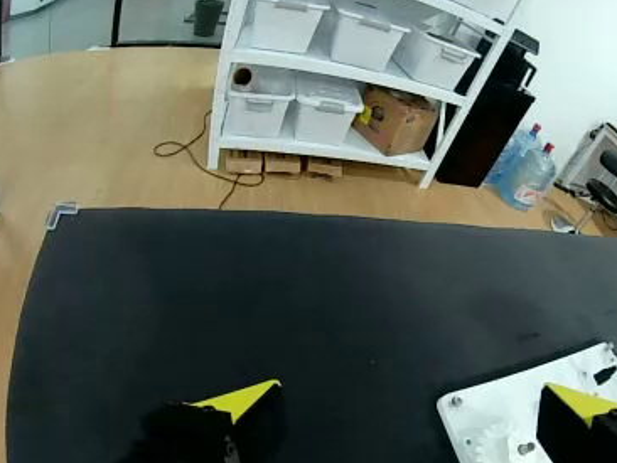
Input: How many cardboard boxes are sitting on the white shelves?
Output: One
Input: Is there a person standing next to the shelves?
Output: No, nobody is standing next to the shelves.
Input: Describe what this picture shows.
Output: A dark table surface with yellow-tipped gripper fingers and a white plate at its near edge, and behind it a wooden-looking floor with a white shelving unit holding bins and a box.
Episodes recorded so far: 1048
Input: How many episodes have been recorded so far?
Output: 1048 episodes
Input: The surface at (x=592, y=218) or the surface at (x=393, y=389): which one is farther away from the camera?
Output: the surface at (x=592, y=218)
